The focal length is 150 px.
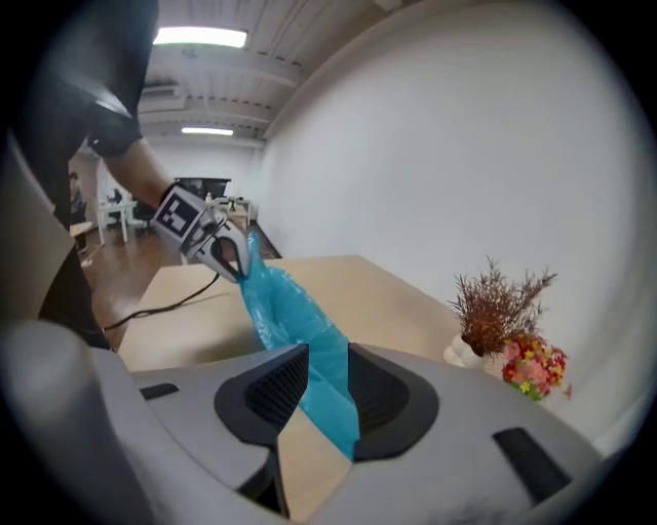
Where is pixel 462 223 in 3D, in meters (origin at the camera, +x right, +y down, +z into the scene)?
(0.541, -0.171, 0.502)

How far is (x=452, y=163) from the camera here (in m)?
0.49

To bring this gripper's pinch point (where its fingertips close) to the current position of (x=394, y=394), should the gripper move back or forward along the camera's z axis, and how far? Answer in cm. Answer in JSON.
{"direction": "back", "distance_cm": 5.0}

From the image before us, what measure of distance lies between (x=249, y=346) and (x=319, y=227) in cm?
122.1

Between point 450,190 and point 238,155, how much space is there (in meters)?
5.84

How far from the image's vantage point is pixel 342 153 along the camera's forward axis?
1065 millimetres

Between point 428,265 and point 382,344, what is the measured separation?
0.48 meters

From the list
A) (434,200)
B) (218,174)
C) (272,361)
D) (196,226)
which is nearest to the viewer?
(272,361)

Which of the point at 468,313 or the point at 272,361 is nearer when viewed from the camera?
the point at 272,361

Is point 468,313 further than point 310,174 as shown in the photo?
No

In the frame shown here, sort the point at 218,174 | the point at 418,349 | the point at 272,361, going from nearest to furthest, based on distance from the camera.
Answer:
the point at 272,361 < the point at 418,349 < the point at 218,174

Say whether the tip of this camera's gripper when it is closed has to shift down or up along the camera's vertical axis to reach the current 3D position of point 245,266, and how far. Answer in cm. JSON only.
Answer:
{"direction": "up", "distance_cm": 5.1}

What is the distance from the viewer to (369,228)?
0.92 m

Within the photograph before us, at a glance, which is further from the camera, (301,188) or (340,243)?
(301,188)

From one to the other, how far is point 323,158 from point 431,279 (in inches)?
53.12

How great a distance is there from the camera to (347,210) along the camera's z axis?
3.520 feet

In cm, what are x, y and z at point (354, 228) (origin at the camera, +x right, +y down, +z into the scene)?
(17.2, -25.0, 102.4)

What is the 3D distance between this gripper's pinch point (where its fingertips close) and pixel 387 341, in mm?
327

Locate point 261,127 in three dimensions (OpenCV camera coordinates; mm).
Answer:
(-2020, -4079, 3459)

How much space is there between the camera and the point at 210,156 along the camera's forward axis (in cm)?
352.7

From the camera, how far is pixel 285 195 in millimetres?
2061

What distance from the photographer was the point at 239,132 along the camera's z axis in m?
3.52

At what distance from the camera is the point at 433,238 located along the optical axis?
61.3 cm

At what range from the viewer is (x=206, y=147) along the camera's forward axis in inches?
131.45

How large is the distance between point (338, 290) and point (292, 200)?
1.71 metres

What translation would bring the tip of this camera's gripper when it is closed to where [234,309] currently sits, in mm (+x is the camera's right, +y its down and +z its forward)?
(-243, 64, 255)

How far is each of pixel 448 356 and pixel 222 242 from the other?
564mm
